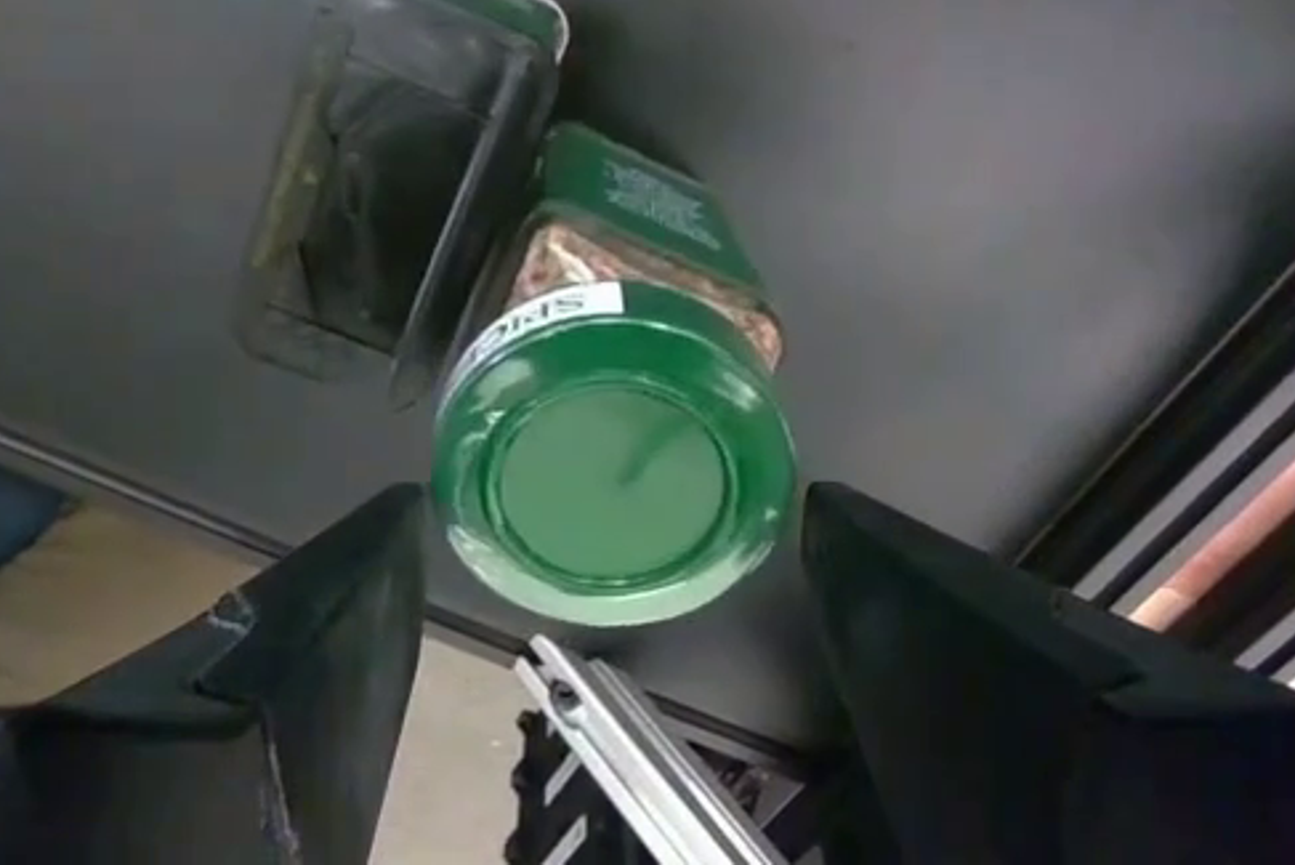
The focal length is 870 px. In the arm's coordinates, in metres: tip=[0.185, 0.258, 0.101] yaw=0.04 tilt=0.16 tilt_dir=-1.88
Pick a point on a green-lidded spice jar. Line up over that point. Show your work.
Green-lidded spice jar: at (615, 451)
Spot straight below the gripper: (638, 526)
Error right in the image ~ -0.002 m
Error up in the image ~ 0.014 m
Image right, in the arm's axes = (cos(yaw), sin(yaw)) = (cos(0.04), sin(0.04)) = (0.999, 0.040)
Image up, in the arm's axes = (-sin(yaw), cos(yaw)) = (-0.040, 0.999)
Move = error right * image right + error up * image up = -0.002 * (0.999, 0.040) + 0.014 * (-0.040, 0.999) = (-0.003, 0.014) m
Target = tip + move = (0.185, 0.258) + (-0.003, 0.014) = (0.182, 0.272) m
Distance to move = sqrt((-0.003)**2 + 0.014**2) = 0.014 m
Lined up before the move (within 0.02 m)? 0.014 < 0.02, so yes
